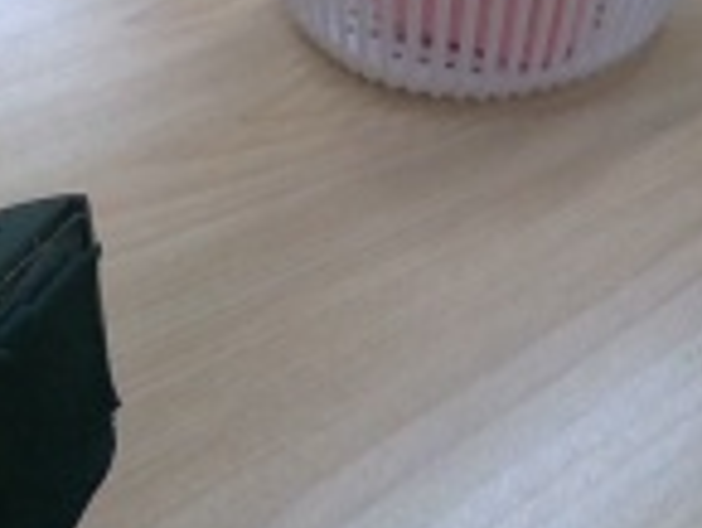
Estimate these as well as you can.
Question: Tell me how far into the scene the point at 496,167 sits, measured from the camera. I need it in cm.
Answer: 28.9

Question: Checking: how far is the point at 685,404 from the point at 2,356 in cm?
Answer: 19.1

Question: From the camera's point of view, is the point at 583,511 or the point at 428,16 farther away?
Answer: point at 428,16

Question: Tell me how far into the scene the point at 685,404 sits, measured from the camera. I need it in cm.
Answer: 24.1

